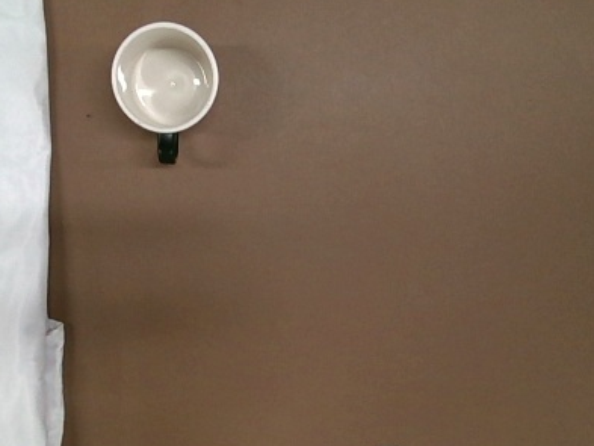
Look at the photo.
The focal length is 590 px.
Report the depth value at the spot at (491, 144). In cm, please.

It's roughly 63.3 centimeters from the lens.

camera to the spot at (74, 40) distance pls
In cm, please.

Somewhere near 58.1 centimeters.

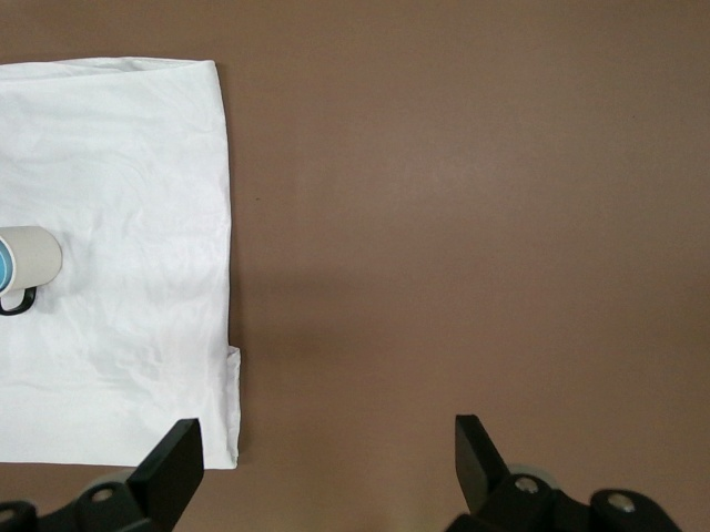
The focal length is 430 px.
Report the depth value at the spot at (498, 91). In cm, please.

It's roughly 59.4 centimeters from the lens.

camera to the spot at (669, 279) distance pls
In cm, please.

Somewhere near 61.5 centimeters.

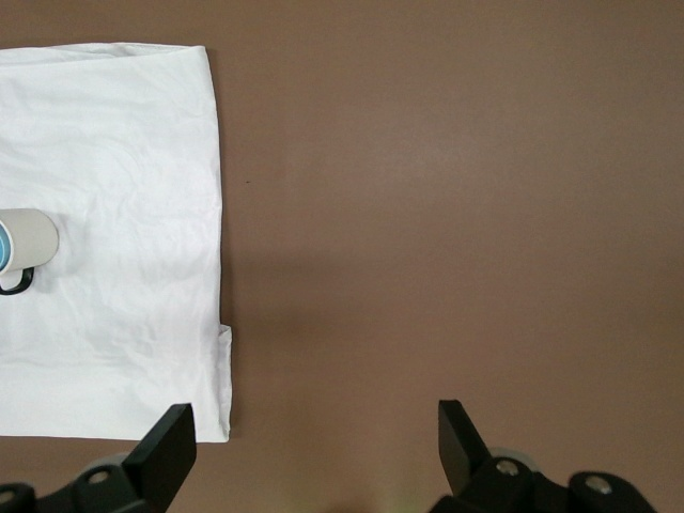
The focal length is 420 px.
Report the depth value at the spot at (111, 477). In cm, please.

It's roughly 10.4 centimeters from the lens.

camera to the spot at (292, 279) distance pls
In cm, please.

Somewhere near 63.5 centimeters.

